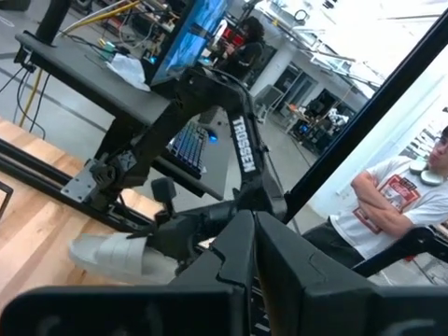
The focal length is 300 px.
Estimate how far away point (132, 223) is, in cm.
71.9
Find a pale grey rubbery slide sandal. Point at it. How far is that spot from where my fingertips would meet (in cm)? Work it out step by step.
Where the fingertips would meet: pixel (254, 223), depth ≈ 11.0 cm
Pale grey rubbery slide sandal: pixel (115, 257), depth ≈ 50.2 cm
Forward = object depth - fingertip depth = 50.2 - 11.0 = 39.2 cm
Right of the fingertips ≈ -19.6 cm
Down from the fingertips ≈ 12.5 cm
Distance = √(forward² + right² + down²) = √(39.2² + (-19.6)² + 12.5²) = 45.6 cm
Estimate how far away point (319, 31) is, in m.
4.779
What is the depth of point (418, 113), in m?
3.667
